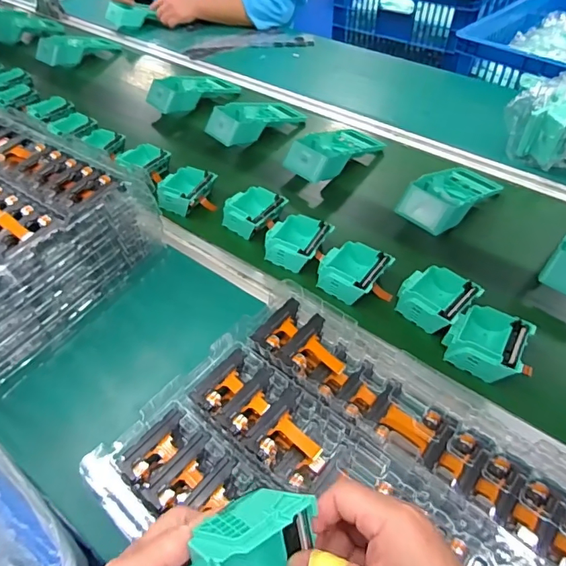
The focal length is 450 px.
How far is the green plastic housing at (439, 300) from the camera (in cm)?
55.4
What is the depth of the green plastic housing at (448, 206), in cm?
69.1
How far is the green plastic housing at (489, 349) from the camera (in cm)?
51.0
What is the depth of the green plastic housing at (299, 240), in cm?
62.0
